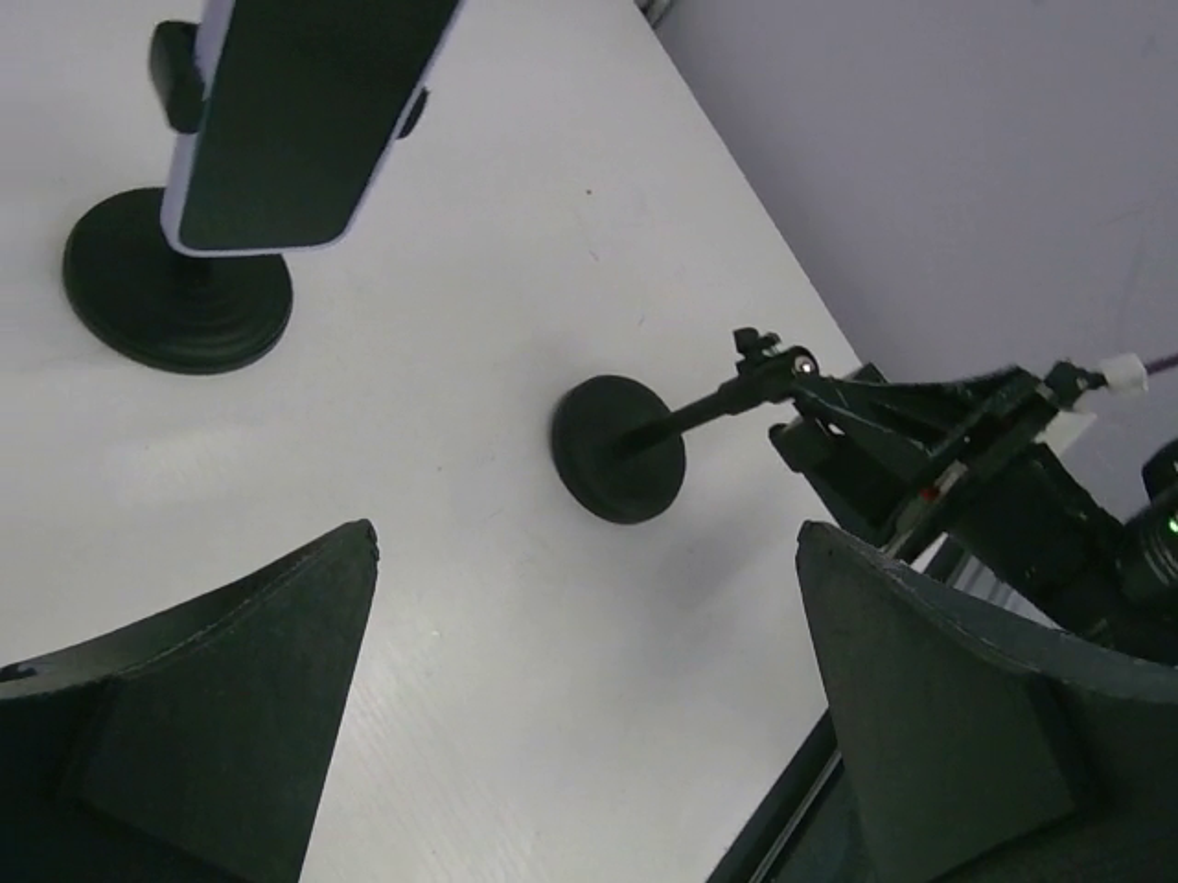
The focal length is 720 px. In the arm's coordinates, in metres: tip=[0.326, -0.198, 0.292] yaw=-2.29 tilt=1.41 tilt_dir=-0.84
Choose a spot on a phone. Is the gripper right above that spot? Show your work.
Phone: at (313, 81)
Where the gripper would land: (265, 706)
Offset right in the image ≈ -0.068 m, after correcting for the viewing angle (in raw pixels, the point is right of the landing spot)
Offset up in the image ≈ 0.164 m
Image right, in the arm's axes = (cos(yaw), sin(yaw)) = (cos(-2.29), sin(-2.29)) = (-0.659, -0.752)
Image up, in the arm's axes = (-sin(yaw), cos(yaw)) = (0.752, -0.659)
Move = offset right × image right + offset up × image up = -0.068 × (-0.659, -0.752) + 0.164 × (0.752, -0.659) = (0.168, -0.057) m
Goal = tip + move = (0.326, -0.198) + (0.168, -0.057) = (0.494, -0.255) m
Length of the move = √(0.168² + (-0.057)²) = 0.177 m
Lined up (within 0.02 m)? 0.177 ≥ 0.02, so no
